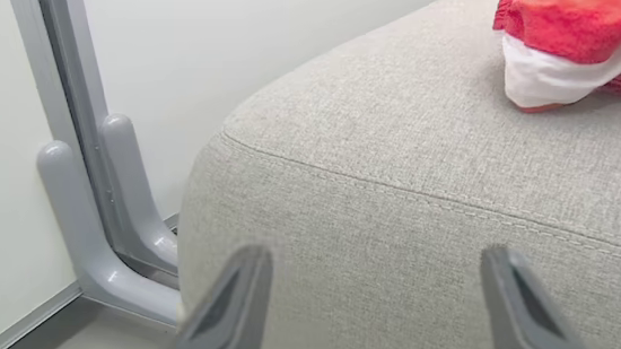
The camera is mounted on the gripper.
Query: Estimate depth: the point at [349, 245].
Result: Approximately 12.1 inches.
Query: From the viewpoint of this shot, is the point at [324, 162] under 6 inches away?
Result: no
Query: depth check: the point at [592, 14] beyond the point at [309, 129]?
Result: no
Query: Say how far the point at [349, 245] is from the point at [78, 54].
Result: About 16.5 inches, straight-line.
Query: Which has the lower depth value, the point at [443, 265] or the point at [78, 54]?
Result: The point at [443, 265], it seems.
